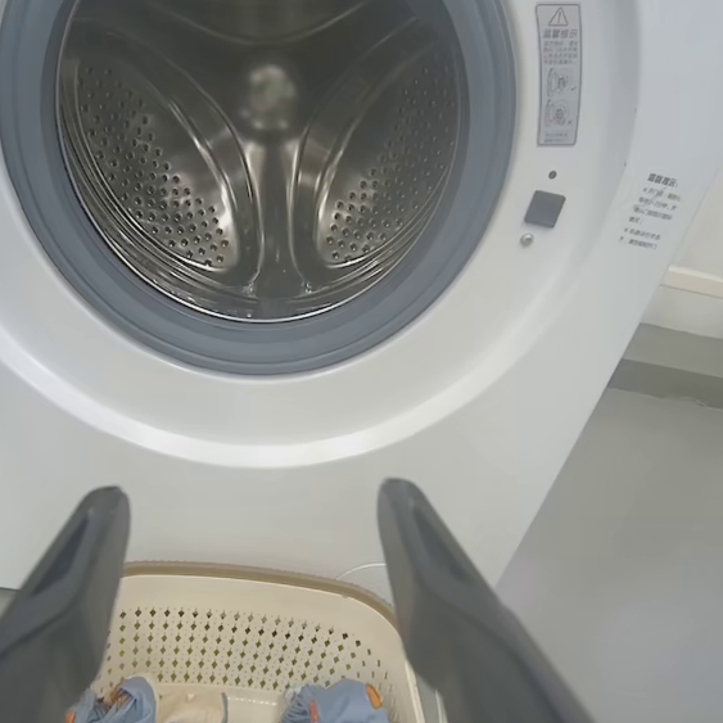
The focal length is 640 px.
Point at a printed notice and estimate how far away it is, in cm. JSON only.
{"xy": [559, 13], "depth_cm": 35.1}
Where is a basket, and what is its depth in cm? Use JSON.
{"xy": [245, 632], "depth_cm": 55.4}
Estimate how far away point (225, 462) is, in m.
0.515
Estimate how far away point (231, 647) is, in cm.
55.8
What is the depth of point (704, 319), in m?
1.339
